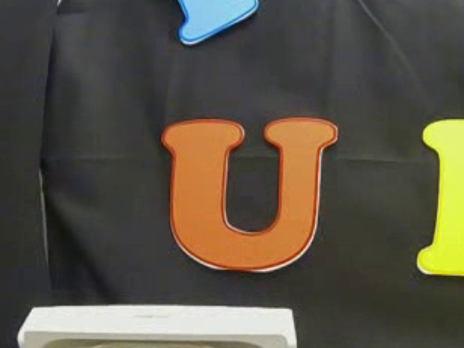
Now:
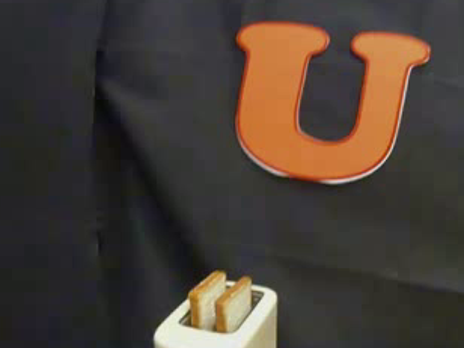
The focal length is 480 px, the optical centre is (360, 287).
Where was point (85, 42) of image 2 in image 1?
[28, 154]
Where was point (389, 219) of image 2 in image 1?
[321, 297]
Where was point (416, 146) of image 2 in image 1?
[338, 226]
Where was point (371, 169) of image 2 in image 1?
[298, 254]
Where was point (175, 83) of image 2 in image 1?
[112, 187]
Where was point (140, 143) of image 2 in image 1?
[89, 246]
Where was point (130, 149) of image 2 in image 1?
[81, 252]
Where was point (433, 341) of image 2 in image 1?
out of view
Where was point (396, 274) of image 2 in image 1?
out of view
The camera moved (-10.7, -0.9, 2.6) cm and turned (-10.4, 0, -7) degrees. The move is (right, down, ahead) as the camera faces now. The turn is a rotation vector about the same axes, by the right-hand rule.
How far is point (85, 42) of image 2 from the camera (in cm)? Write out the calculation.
In image 1: (28, 154)
Lens distortion: too large to triangulate
Estimated depth ≈ 61.0 cm
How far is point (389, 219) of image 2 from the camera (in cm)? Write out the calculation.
In image 1: (321, 297)
Lens distortion: too large to triangulate
Estimated depth ≈ 78.6 cm
